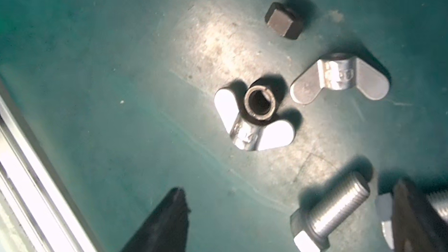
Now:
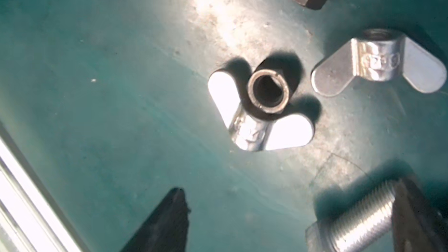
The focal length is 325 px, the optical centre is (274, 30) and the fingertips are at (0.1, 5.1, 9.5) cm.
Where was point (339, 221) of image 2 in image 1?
[316, 207]
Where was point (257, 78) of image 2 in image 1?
[251, 93]
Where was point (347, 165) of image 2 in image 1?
[322, 162]
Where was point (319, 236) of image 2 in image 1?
[300, 219]
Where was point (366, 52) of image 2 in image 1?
[329, 69]
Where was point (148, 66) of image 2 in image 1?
[166, 88]
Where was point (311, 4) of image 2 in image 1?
[289, 35]
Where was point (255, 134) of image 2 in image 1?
[250, 136]
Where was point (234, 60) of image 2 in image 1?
[234, 81]
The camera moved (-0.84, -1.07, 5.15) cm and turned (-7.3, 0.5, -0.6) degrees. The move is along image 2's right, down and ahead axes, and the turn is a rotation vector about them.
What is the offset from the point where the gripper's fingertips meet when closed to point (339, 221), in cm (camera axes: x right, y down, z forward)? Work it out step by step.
Match in image 1: (316, 207)
Lens distortion: small
With the camera's turn undone = (316, 207) rotated by (7.3, -0.5, 0.6) degrees = (309, 157)
Shift in y = 157 − 221 = -64 px
Pixels from centre = 157 − 30 = 127 px
Depth = (focal length × move down − pixels from centre × move ahead) / shift = (325 × (-1.07) − 127 × 5.15) / (-64) = (-347.75 − 654.05) / (-64) = -1001.8 / (-64) = 15.7 cm
Right of the camera ≈ 3.1 cm
Down from the camera ≈ 8.7 cm
Offset = (right, down, depth) − fingertips = (3.1, 8.7, 15.7) − (0.1, 5.1, 9.5) = (3.0, 3.6, 6.2) cm
Is that point where the fingertips would close? no
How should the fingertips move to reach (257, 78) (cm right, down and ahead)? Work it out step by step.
Match in image 1: (251, 93)
Lens distortion: small, but non-square pixels can throw off triangulation
Depth by eye ≈ 15.5 cm
Right of the camera = (x − centre x) × depth / focal length = (257 − 274) × 15.5 / 325 = -0.8 cm
Down from the camera = (y − centre y) × depth / focal length = (78 − 30) × 15.5 / 325 = 2.3 cm
Offset = (right, down, depth) − fingertips = (-0.8, 2.3, 15.5) − (0.1, 5.1, 9.5) = (-0.9, -2.8, 6.0) cm
Is that point where the fingertips would close? no
